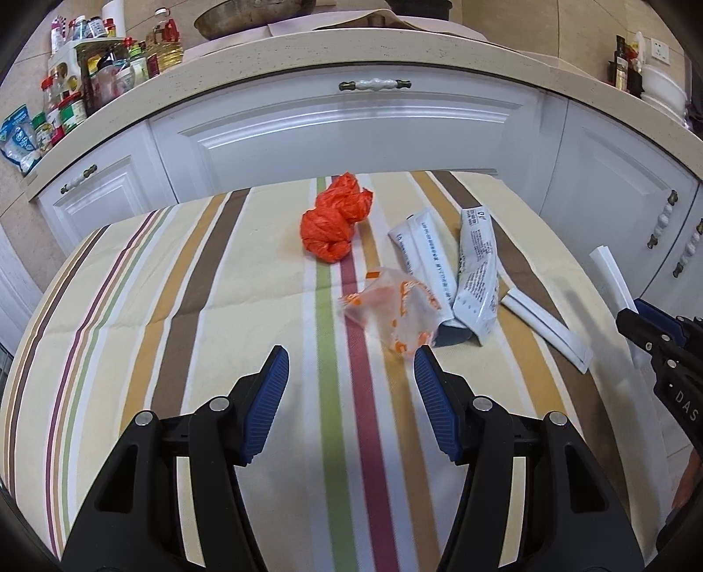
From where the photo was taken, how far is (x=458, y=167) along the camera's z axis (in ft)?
1.670

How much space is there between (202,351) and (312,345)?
0.274 feet

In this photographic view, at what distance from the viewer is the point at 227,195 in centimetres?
34.7

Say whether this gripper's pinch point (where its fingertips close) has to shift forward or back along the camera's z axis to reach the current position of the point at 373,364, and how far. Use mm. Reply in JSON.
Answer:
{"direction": "forward", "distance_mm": 32}

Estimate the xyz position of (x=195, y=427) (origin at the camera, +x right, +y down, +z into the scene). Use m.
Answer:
(-0.046, 0.042, 0.061)

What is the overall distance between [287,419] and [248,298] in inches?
4.14

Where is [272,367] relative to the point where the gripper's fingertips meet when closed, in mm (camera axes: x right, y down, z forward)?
(-32, -1, -28)

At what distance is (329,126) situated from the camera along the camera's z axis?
0.404 meters

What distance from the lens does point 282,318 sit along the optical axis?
0.190 metres

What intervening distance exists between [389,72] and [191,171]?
385 millimetres

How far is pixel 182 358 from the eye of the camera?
16.8cm

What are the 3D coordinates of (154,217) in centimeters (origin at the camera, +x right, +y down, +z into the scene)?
(-31.3, -10.5, 33.5)

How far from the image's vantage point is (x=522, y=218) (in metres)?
0.266

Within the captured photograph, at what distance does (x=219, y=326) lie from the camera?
187mm

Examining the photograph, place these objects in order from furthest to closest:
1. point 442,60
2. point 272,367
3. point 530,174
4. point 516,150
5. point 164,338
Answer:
point 530,174 → point 516,150 → point 442,60 → point 164,338 → point 272,367

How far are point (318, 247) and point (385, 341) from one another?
9.4 centimetres

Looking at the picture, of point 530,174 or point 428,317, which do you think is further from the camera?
point 530,174

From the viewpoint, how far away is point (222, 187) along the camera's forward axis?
0.440 meters

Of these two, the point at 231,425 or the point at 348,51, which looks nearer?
the point at 231,425

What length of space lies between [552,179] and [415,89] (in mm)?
393

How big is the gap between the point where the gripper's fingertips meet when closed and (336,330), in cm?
5.2

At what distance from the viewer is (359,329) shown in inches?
7.13

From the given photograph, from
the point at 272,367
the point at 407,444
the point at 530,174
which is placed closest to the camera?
the point at 272,367

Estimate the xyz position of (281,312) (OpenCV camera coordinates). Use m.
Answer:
(-0.052, 0.021, 0.194)

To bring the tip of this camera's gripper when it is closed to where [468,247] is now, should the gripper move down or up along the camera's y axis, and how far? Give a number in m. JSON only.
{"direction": "up", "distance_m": 0.064}

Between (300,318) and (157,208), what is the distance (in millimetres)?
444
